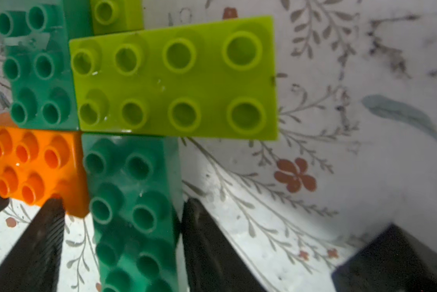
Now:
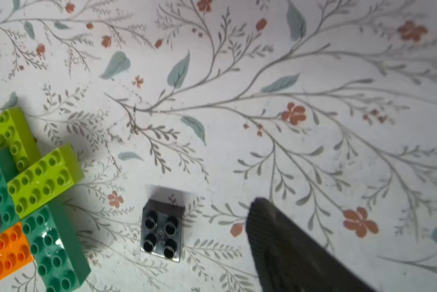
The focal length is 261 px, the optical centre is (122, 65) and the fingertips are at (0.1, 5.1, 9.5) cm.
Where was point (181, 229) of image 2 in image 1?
out of view
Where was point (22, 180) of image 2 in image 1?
[119, 55]
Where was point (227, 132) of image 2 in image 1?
out of view
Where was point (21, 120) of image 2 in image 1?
out of view
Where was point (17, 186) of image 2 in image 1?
[97, 59]
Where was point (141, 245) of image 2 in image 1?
out of view
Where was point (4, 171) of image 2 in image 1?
[69, 9]
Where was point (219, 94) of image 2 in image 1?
out of view
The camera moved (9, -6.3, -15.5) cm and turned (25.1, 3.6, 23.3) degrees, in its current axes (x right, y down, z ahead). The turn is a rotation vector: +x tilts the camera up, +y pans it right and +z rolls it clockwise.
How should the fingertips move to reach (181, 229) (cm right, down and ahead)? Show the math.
Match in image 1: out of view, so can't triangulate
Depth ≈ 20.8 cm
Right of the camera ≈ 4.7 cm
Down from the camera ≈ 12.2 cm
From the fingertips = (right, down, depth) − fingertips = (4.7, 12.2, 20.8) − (0.1, 5.1, 9.5) = (4.6, 7.1, 11.3) cm
Between the fingers? no
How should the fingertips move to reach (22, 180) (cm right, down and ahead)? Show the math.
Match in image 1: (119, 55)
Lens distortion: small
Corrected for the turn = (119, 55) rotated by (-25.1, -3.6, -23.3) degrees = (122, 178)
Shift in x = 122 − 22 = 100 px
Pixels from centre = 122 − 122 = 0 px
Depth = (focal length × move right − pixels from centre × move ahead) ÷ shift = (261 × 9 − 0 × (-15.5)) ÷ 100 = (2349 − 0) ÷ 100 = 2349 ÷ 100 = 23.5 cm
Right of the camera ≈ -9.0 cm
Down from the camera ≈ 9.7 cm
From the fingertips = (right, down, depth) − fingertips = (-9.0, 9.7, 23.5) − (0.1, 5.1, 9.5) = (-9.1, 4.6, 14.0) cm
Between the fingers? no
